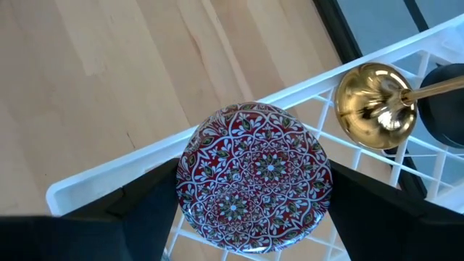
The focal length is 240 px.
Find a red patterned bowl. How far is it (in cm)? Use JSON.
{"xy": [255, 176], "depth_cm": 8.8}
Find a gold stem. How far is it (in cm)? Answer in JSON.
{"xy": [452, 84], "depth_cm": 13.2}
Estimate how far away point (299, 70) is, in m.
0.34
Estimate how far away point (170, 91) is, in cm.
30.4
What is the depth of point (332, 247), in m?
0.17
